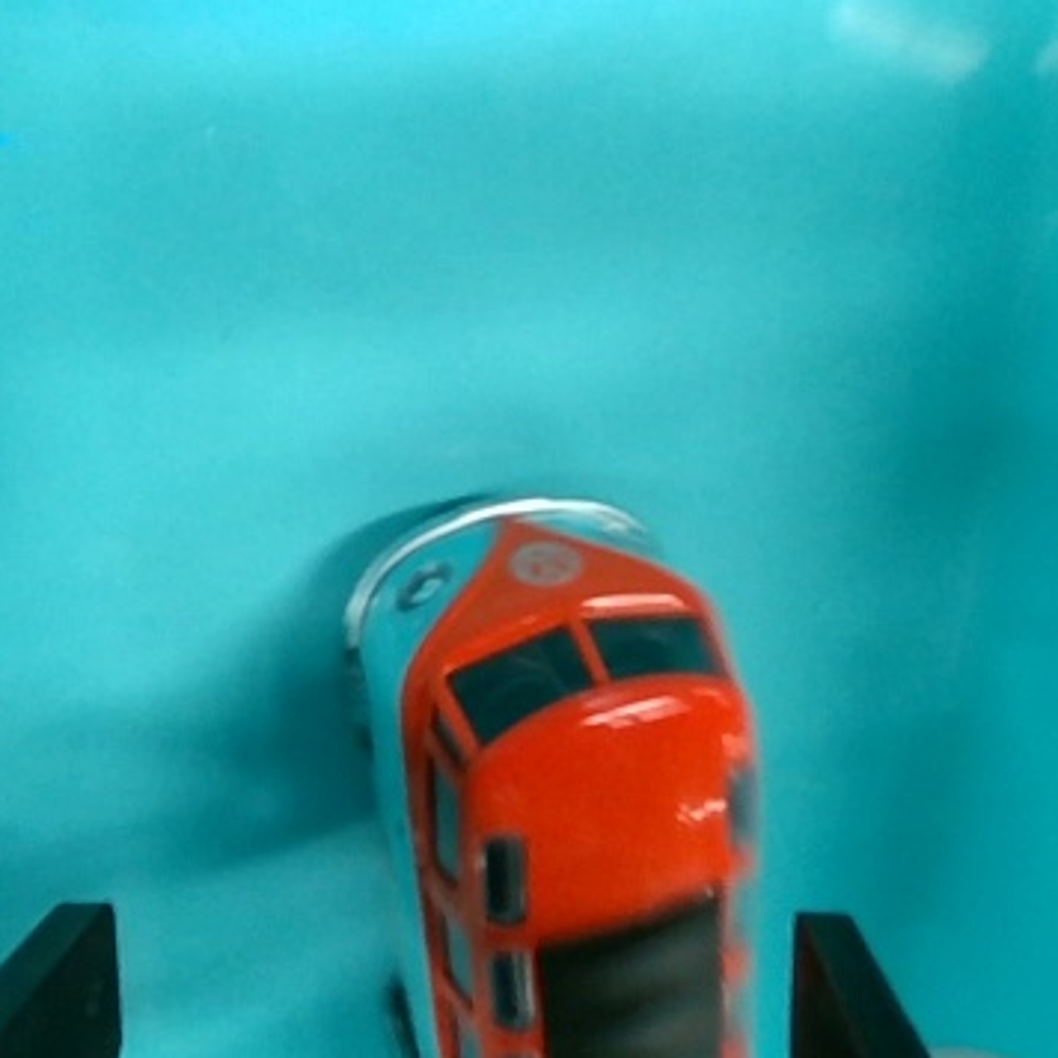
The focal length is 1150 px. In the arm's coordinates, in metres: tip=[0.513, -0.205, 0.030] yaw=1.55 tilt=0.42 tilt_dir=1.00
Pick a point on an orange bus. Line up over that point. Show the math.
Orange bus: at (575, 901)
Going straight down, the gripper lands at: (463, 934)
Error right in the image ≈ 0.006 m
Error up in the image ≈ 0.022 m
Image right, in the arm's axes = (cos(yaw), sin(yaw)) = (cos(1.55), sin(1.55)) = (0.021, 1.000)
Image up, in the arm's axes = (-sin(yaw), cos(yaw)) = (-1.000, 0.021)
Move = error right · image right + error up · image up = 0.006 · (0.021, 1.000) + 0.022 · (-1.000, 0.021) = (-0.022, 0.006) m
Target = tip + move = (0.513, -0.205) + (-0.022, 0.006) = (0.491, -0.199) m
Distance to move = √((-0.022)² + 0.006²) = 0.023 m
Lined up to begin with (within 0.02 m)? 0.023 ≥ 0.02, so no
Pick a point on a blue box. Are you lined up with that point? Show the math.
Blue box: at (28, 390)
Going straight down, the gripper lands at: (463, 934)
Error right in the image ≈ -0.047 m
Error up in the image ≈ 0.078 m
Image right, in the arm's axes = (cos(yaw), sin(yaw)) = (cos(1.55), sin(1.55)) = (0.021, 1.000)
Image up, in the arm's axes = (-sin(yaw), cos(yaw)) = (-1.000, 0.021)
Move = error right · image right + error up · image up = -0.047 · (0.021, 1.000) + 0.078 · (-1.000, 0.021) = (-0.079, -0.045) m
Target = tip + move = (0.513, -0.205) + (-0.079, -0.045) = (0.434, -0.250) m
Distance to move = √((-0.079)² + (-0.045)²) = 0.091 m
Lined up (within 0.02 m)? 0.091 ≥ 0.02, so no
